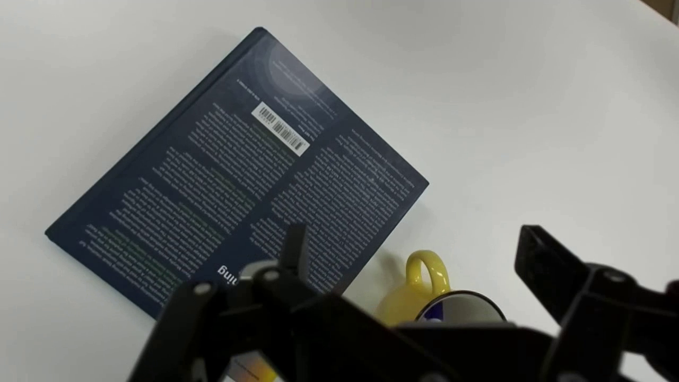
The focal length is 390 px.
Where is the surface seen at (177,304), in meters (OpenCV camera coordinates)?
(-0.042, 0.029, 0.101)

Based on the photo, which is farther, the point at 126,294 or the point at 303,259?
the point at 126,294

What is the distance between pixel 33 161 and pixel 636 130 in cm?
64.2

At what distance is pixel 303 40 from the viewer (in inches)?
15.17

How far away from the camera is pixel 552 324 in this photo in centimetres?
43.5

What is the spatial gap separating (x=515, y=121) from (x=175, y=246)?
374 mm

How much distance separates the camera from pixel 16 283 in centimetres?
31.4

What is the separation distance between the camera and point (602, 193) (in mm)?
464

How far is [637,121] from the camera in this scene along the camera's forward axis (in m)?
0.484

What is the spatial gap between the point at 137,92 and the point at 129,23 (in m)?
0.063

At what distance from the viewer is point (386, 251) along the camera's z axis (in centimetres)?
39.2

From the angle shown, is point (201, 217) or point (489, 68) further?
point (489, 68)

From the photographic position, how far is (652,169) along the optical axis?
1.589 feet

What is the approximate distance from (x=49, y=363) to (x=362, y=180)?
298 millimetres

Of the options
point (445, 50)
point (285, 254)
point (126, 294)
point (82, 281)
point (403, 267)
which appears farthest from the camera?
point (445, 50)

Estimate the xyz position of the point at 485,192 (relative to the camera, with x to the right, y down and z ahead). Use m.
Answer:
(0.157, -0.001, 0.426)

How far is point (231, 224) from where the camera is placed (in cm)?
31.5
